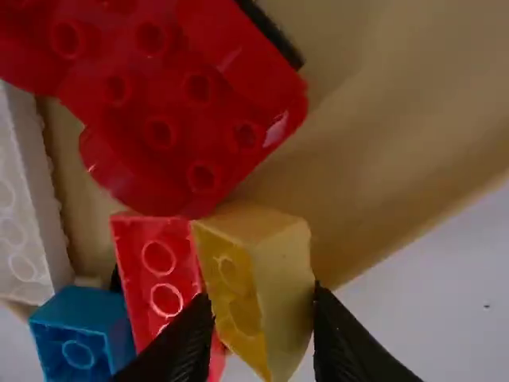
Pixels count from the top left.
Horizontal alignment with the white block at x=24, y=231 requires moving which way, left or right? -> Left.
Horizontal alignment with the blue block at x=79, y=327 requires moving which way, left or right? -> Left.
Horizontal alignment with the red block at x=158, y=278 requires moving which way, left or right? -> Left.
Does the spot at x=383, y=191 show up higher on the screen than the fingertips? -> Yes.
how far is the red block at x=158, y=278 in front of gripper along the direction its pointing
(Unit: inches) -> Approx. 0.3 in.
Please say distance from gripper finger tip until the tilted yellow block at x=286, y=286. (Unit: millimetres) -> Approx. 17 mm.
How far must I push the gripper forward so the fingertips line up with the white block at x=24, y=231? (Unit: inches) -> Approx. 1.1 in.
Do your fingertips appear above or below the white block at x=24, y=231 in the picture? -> Below.
